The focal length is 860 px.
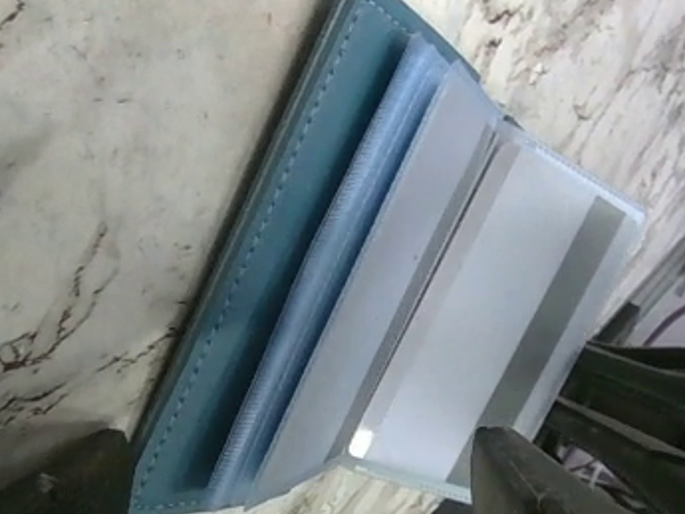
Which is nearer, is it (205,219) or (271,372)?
(205,219)

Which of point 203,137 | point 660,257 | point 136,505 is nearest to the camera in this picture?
point 203,137

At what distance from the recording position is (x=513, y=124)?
0.683 ft

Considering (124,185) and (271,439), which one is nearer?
(124,185)

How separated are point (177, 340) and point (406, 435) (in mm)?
83

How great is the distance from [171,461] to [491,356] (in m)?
0.095

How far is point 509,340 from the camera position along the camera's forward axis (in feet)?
0.732

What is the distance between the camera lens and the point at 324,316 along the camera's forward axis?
175 mm

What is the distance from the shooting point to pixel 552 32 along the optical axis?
0.241 metres

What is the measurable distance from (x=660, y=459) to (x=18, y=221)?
7.20 inches

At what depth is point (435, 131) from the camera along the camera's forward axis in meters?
0.178

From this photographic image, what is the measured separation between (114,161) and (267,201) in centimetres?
3.5

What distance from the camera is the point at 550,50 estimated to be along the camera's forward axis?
0.248m

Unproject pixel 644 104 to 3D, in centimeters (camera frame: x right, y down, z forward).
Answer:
(13.0, -6.5, 37.8)

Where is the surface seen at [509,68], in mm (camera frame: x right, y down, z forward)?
(43, -48, 226)

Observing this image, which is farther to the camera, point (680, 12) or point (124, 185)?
point (680, 12)

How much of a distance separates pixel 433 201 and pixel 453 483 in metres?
0.086

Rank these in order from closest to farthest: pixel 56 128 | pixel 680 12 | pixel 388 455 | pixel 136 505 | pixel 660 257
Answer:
pixel 56 128 → pixel 136 505 → pixel 388 455 → pixel 680 12 → pixel 660 257

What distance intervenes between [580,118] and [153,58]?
217 mm

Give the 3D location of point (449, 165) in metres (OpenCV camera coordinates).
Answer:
(0.023, -0.019, 0.187)

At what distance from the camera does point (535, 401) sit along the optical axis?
23.6cm

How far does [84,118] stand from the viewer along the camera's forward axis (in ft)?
0.362

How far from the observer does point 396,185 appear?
0.573ft
